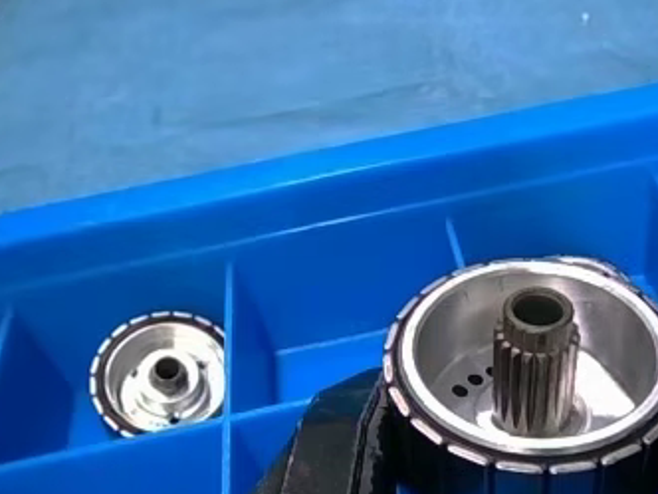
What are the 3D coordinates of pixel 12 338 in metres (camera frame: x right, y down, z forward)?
(-0.074, 0.022, 0.194)

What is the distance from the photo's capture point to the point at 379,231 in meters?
0.187

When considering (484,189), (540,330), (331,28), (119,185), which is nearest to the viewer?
(540,330)

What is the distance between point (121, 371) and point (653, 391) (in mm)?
136

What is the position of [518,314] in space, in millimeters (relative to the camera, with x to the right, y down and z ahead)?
(21, 7, 83)

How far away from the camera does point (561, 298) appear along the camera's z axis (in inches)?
3.19

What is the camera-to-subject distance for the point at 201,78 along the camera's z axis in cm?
35.9

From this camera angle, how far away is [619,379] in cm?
8.7

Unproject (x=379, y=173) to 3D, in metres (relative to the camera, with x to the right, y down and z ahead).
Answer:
(0.012, -0.016, 0.181)

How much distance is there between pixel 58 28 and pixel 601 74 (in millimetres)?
285

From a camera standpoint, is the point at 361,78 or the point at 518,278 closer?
the point at 518,278

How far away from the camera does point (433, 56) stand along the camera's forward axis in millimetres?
336

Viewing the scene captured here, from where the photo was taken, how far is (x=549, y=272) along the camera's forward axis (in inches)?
3.78

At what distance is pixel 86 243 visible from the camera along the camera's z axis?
0.187 meters

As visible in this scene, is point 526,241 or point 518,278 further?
point 526,241

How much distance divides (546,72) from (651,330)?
244 mm

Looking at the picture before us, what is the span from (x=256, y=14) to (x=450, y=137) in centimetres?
24.3

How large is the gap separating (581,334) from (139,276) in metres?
0.126

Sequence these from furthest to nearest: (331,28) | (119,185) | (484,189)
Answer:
(331,28)
(119,185)
(484,189)

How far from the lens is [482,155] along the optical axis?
17.8 cm

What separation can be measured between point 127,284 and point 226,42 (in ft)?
0.708

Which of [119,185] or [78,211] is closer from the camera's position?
[78,211]

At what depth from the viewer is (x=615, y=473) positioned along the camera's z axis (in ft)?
0.245
